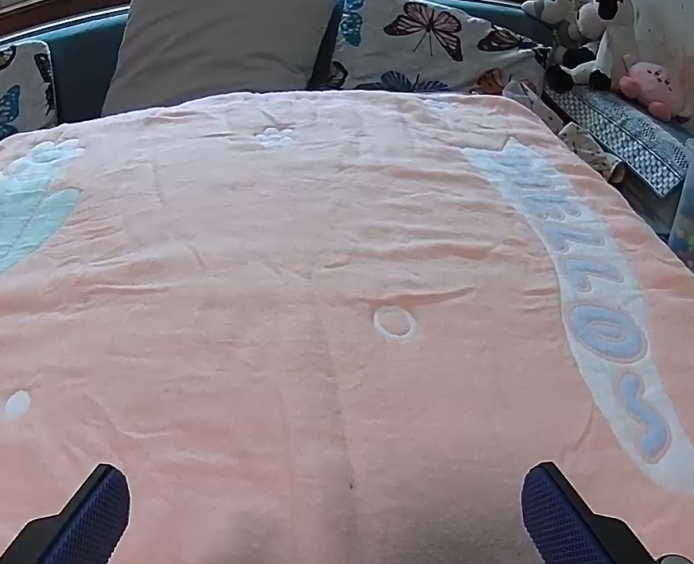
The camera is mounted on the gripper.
In terms of distance to the camera, which is greater: point [55, 534] or point [162, 48]? Tell me briefly.
Answer: Point [162, 48] is the more distant one.
In terms of distance to the camera, which is greater: point [404, 297] or point [554, 122]? Tell me briefly.
Answer: Point [554, 122] is the more distant one.
In terms of distance to the camera, which is greater: point [419, 247] or point [185, 125]? Tell me briefly.
Answer: Point [185, 125] is the more distant one.
